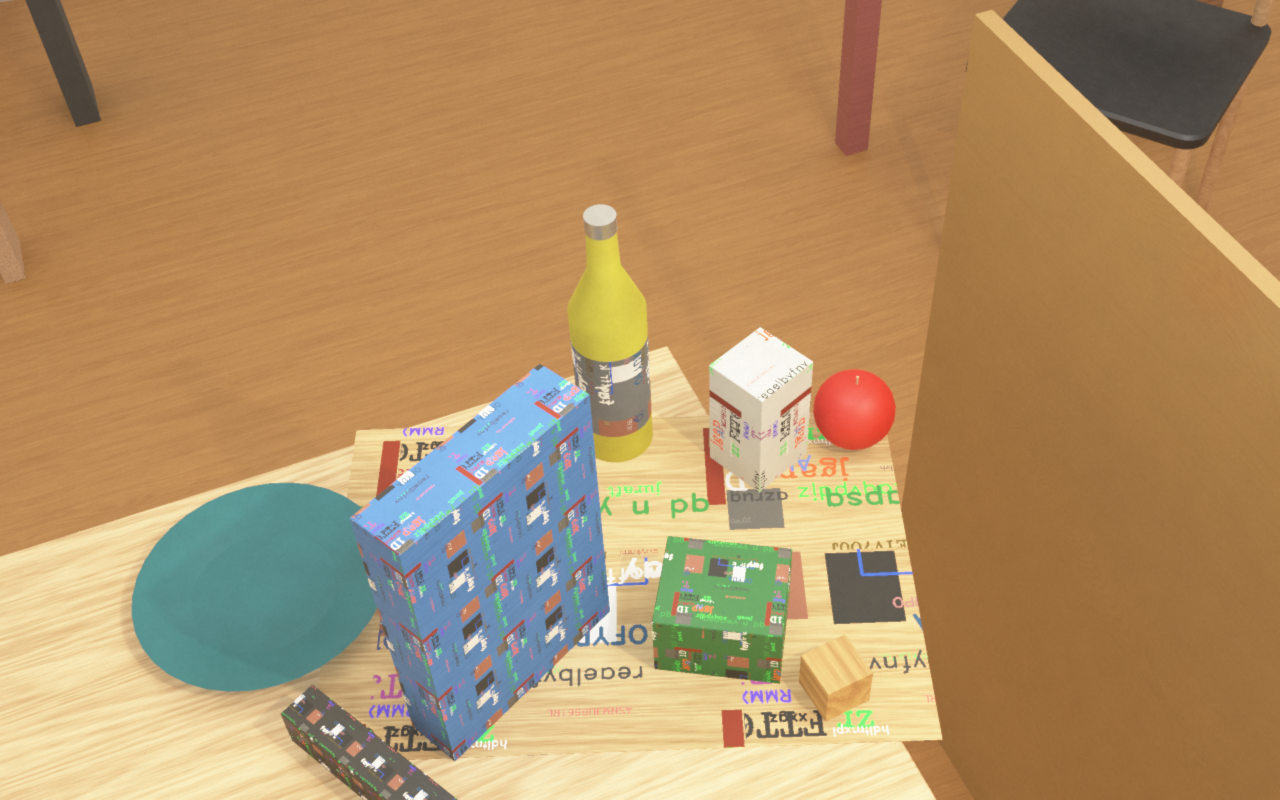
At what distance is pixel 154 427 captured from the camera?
270.6 cm

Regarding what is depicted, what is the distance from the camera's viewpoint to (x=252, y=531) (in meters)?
1.45

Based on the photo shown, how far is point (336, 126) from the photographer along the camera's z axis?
3.32m

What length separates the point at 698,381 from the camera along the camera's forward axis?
273.1 cm

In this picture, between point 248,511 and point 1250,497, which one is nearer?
point 1250,497

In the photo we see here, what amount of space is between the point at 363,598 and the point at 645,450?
0.33 m

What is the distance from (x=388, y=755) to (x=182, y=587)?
315 mm

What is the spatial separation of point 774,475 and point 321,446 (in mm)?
1388

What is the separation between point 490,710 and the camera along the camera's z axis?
128.1 centimetres

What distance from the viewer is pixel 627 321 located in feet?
4.48

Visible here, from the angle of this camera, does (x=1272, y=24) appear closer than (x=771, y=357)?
No

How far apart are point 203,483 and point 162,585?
1249 millimetres

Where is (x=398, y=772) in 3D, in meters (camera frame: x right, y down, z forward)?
(-0.203, 0.313, 1.219)

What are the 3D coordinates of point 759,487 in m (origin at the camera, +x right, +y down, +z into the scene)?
(0.121, 0.088, 1.461)

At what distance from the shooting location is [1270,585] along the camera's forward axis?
4.233 feet

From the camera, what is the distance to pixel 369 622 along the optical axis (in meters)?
1.38

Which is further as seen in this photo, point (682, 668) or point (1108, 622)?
point (1108, 622)
